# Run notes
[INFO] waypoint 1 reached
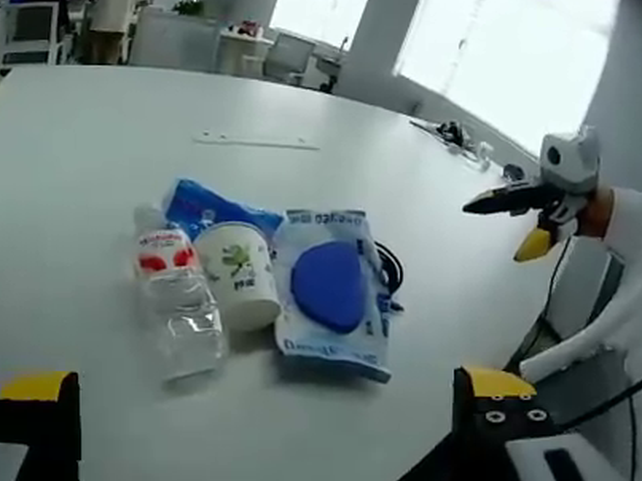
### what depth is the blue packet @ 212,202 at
14.6 inches

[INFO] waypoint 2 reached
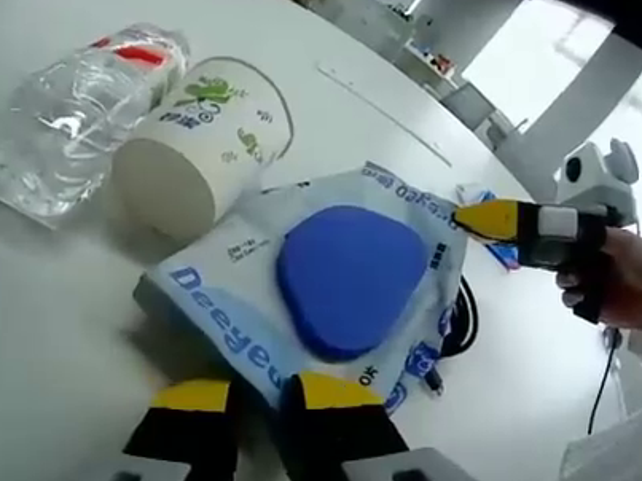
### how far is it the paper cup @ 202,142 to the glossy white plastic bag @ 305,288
3.1 inches

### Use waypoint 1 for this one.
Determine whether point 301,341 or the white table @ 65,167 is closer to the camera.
Point 301,341

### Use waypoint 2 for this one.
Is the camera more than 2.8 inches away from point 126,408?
Yes

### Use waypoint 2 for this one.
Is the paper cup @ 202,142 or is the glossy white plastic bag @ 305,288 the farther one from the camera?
The glossy white plastic bag

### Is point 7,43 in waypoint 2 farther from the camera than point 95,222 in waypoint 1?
No

